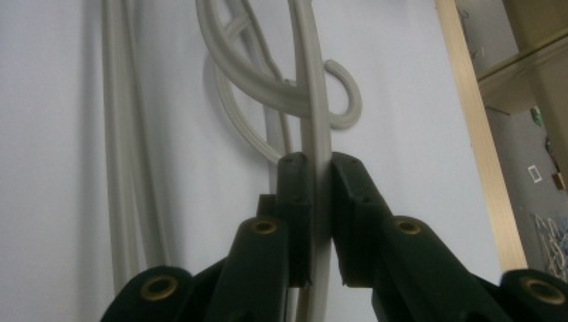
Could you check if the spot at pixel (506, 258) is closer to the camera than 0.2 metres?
No
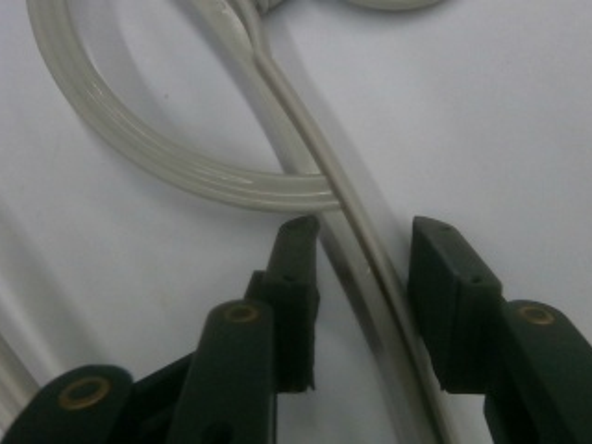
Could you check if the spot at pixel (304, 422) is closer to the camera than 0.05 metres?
No
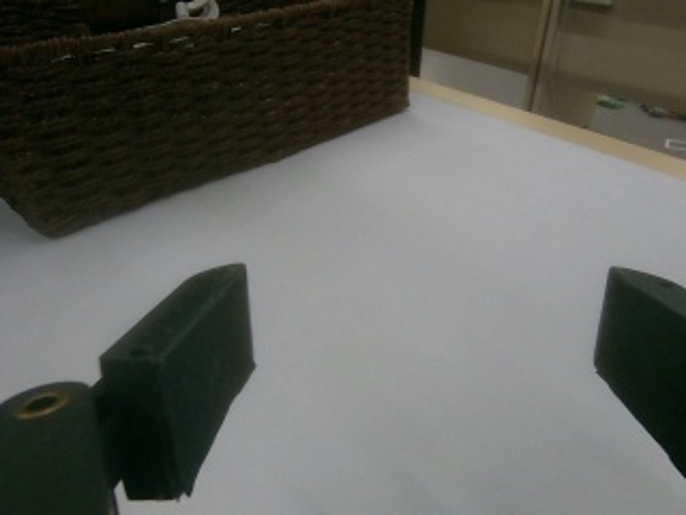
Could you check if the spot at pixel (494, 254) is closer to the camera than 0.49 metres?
Yes
